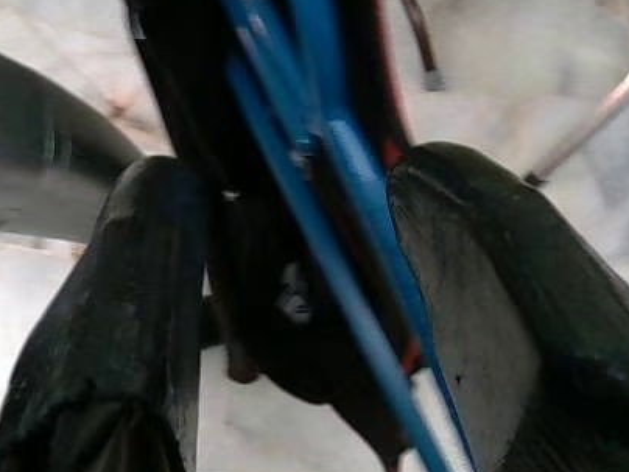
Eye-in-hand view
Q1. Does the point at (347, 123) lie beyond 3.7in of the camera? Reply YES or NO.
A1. YES

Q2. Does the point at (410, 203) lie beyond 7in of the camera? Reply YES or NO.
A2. NO

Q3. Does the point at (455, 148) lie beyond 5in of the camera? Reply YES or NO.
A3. NO

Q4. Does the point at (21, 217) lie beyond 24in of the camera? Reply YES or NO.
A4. NO

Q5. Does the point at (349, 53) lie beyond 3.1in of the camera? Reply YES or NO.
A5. YES

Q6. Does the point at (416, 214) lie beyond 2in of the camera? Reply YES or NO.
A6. YES

